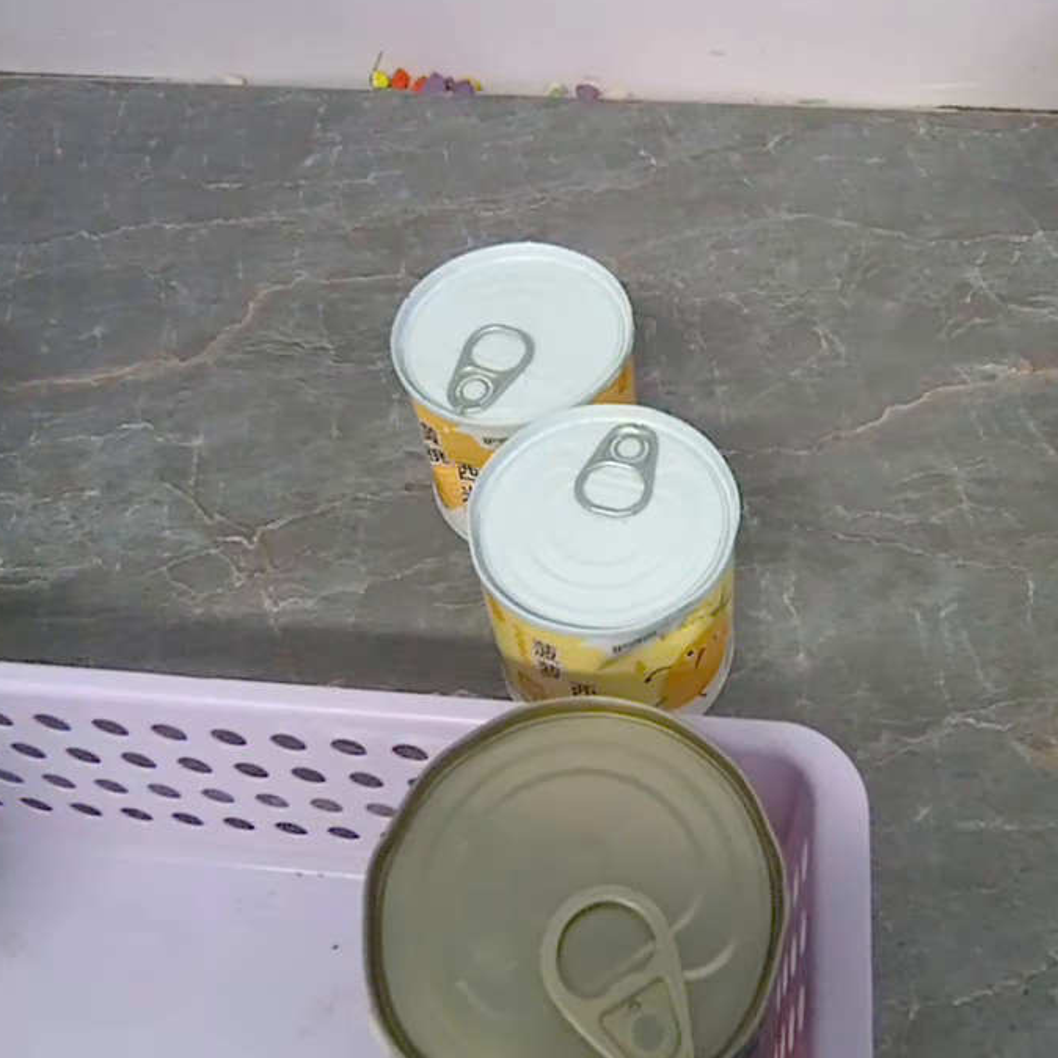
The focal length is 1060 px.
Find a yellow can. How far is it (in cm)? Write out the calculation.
Pixel: (609, 501)
Opposite edges: (471, 547), (733, 563)
Size in pixels = √((733 - 471)² + (563 - 547)²) = 262 px
Real size ≈ 7.1 cm
Depth = focal length × real size / size in pixels = 1060 × 7.1 / 262 = 28.7 cm
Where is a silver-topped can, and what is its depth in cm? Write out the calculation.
Pixel: (578, 908)
Opposite edges: (388, 831), (768, 1014)
Size in pixels = √((768 - 388)² + (1014 - 831)²) = 422 px
Real size ≈ 7.4 cm
Depth = focal length × real size / size in pixels = 1060 × 7.4 / 422 = 18.6 cm
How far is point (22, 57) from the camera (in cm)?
52.4
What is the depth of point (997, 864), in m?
0.30
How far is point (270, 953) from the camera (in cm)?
29.1
